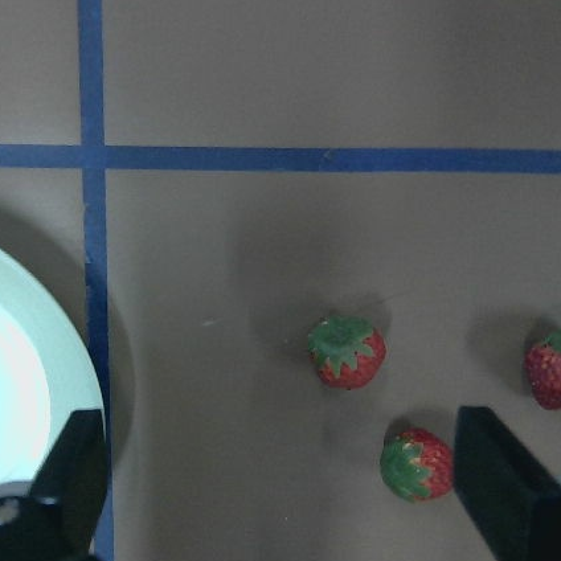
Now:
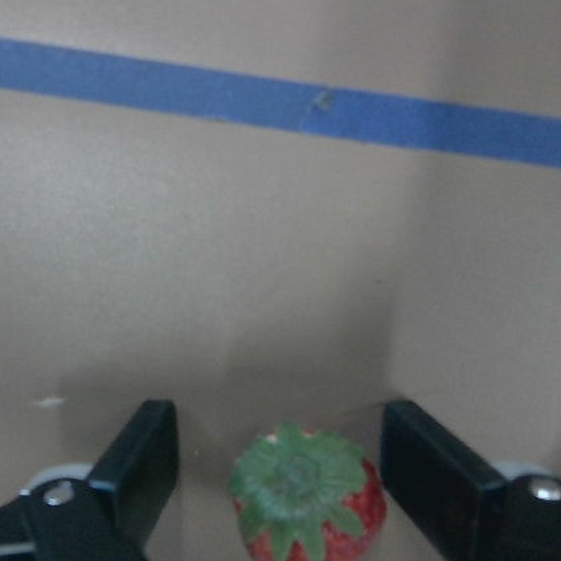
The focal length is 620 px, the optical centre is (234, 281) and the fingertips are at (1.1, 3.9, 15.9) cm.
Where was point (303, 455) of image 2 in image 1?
[341, 326]
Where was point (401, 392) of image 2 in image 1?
[388, 295]
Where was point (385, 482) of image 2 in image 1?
[385, 336]
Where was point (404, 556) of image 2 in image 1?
[401, 384]
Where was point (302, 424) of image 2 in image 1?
[339, 316]
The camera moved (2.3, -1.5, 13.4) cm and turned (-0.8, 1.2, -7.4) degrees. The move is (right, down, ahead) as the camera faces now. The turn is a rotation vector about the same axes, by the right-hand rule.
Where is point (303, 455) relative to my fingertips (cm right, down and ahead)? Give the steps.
Match in image 1: (341, 326)
Lens distortion: small
Corrected for the turn = (341, 326) rotated by (0.8, -1.2, 7.4) degrees = (322, 330)
Parallax in y = 330 - 455 = -125 px
Pixels from centre = 330 - 281 = 49 px
Depth = (focal length · move down - pixels from centre · move ahead) / parallax = (620 · (-1.5) - 49 · 13.4) / (-125) = (-930 - 656.6) / (-125) = -1586.6 / (-125) = 12.7 cm
Right of the camera = (x - centre x) · depth / focal length = (303 - 234) · 12.7 / 620 = 1.4 cm
Down from the camera = (y - centre y) · depth / focal length = (455 - 281) · 12.7 / 620 = 3.6 cm
From the fingertips = (right, down, depth) - fingertips = (1.4, 3.6, 12.7) - (1.1, 3.9, 15.9) = (0.3, -0.3, -3.2) cm
Between the fingers? maybe
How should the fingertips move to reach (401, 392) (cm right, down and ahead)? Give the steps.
Match in image 1: (388, 295)
Lens distortion: small
Corrected for the turn = (388, 295) rotated by (0.8, -1.2, 7.4) degrees = (372, 305)
Parallax in y = 305 - 392 = -87 px
Pixels from centre = 305 - 281 = 24 px
Depth = (focal length · move down - pixels from centre · move ahead) / parallax = (620 · (-1.5) - 24 · 13.4) / (-87) = (-930 - 321.6) / (-87) = -1251.6 / (-87) = 14.4 cm
Right of the camera = (x - centre x) · depth / focal length = (401 - 234) · 14.4 / 620 = 3.9 cm
Down from the camera = (y - centre y) · depth / focal length = (392 - 281) · 14.4 / 620 = 2.6 cm
From the fingertips = (right, down, depth) - fingertips = (3.9, 2.6, 14.4) - (1.1, 3.9, 15.9) = (2.8, -1.3, -1.5) cm
Between the fingers? maybe
